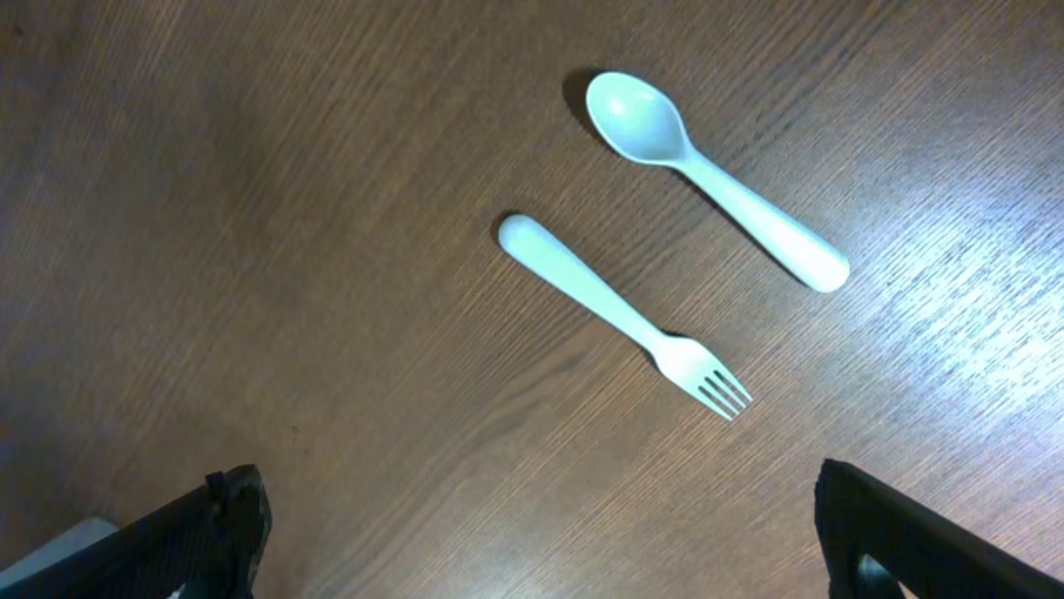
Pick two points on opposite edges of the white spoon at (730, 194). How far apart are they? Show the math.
Physical size: about 15.9 cm
Endpoints: (590, 83), (841, 283)
Apparent size = sqrt((841 - 590)^2 + (283 - 83)^2) = 321 px
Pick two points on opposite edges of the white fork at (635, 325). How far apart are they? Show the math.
Physical size: about 16.7 cm
Endpoints: (502, 225), (744, 406)
Apparent size = sqrt((744 - 502)^2 + (406 - 225)^2) = 302 px
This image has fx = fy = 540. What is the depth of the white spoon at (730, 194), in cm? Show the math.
Distance = focal length * physical size / apparent size = 540 * 15.9 / 321 = 26.7 cm
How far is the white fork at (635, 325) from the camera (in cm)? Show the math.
Distance = focal length * physical size / apparent size = 540 * 16.7 / 302 = 29.9 cm
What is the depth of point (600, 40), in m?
0.258
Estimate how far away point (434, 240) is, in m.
0.293
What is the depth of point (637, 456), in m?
0.315
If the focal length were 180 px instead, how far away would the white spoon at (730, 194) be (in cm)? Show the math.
Distance = focal length * physical size / apparent size = 180 * 15.9 / 321 = 8.9 cm
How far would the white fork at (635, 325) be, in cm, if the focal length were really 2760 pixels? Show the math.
Distance = focal length * physical size / apparent size = 2760 * 16.7 / 302 = 152.6 cm
